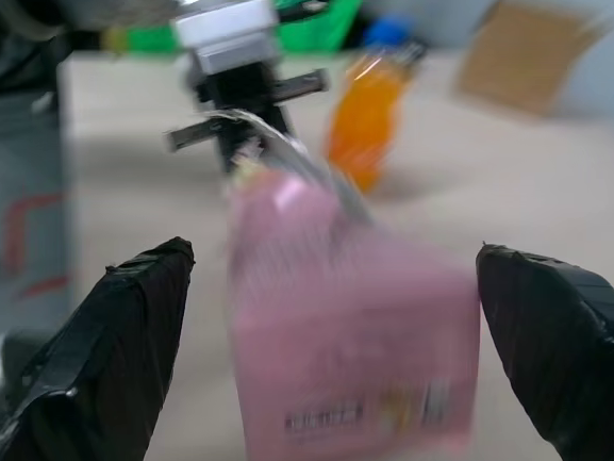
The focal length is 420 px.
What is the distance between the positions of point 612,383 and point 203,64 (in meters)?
0.225

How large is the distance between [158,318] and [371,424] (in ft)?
0.196

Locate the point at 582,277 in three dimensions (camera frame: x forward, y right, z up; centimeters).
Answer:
(7.3, 4.7, -0.8)

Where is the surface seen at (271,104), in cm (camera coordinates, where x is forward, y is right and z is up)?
(26.3, -2.2, 8.0)

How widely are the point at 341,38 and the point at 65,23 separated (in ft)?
1.581

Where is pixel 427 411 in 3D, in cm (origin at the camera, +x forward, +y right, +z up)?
(10.5, 3.0, -4.5)

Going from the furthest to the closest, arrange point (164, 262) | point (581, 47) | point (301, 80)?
point (581, 47), point (301, 80), point (164, 262)

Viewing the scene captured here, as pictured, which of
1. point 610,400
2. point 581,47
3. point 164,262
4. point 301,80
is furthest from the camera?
point 581,47

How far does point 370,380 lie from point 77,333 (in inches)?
2.62

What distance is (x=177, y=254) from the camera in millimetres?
94

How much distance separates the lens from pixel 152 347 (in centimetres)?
7.5

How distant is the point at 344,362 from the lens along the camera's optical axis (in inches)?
3.87

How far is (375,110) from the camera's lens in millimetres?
344

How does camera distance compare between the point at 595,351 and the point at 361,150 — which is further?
the point at 361,150

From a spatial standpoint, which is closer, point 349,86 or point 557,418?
point 557,418

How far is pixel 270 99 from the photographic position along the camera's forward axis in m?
0.259

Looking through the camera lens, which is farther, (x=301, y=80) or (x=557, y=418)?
(x=301, y=80)

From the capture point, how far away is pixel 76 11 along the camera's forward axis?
274 mm

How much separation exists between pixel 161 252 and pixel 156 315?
1.9 centimetres

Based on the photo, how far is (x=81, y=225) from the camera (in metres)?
0.321

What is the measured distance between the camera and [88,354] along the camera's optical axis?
0.058 m

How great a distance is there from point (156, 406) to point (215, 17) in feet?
0.678

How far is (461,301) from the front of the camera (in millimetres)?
99
